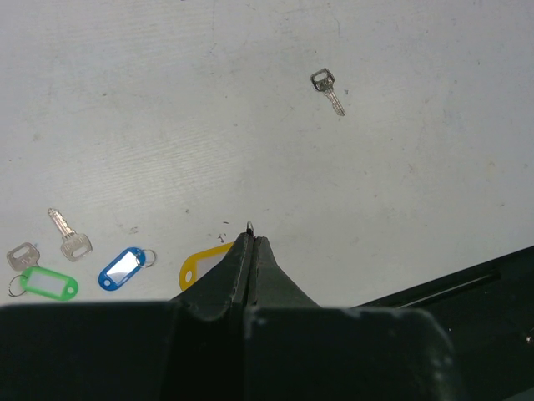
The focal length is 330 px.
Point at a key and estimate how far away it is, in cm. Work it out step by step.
Position in the image: (323, 85)
Endpoints: (318, 71), (340, 115)
Size in the image = sqrt((340 - 318)^2 + (115 - 71)^2) = 49 px
Real size ≈ 5.1 cm
Depth = focal length * real size / size in the image = 330 * 5.1 / 49 = 34.3 cm
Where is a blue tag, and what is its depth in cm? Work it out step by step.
Position in the image: (130, 261)
Endpoints: (101, 287), (143, 249)
Size in the image = sqrt((143 - 101)^2 + (287 - 249)^2) = 57 px
Real size ≈ 5.1 cm
Depth = focal length * real size / size in the image = 330 * 5.1 / 57 = 29.5 cm
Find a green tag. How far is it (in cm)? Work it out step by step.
Position in the image: (39, 280)
Endpoints: (21, 274), (76, 293)
Size in the image = sqrt((76 - 21)^2 + (293 - 274)^2) = 58 px
Real size ≈ 5.0 cm
Depth = focal length * real size / size in the image = 330 * 5.0 / 58 = 28.4 cm
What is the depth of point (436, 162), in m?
0.360
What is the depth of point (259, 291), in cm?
8.3
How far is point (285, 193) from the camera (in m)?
0.332
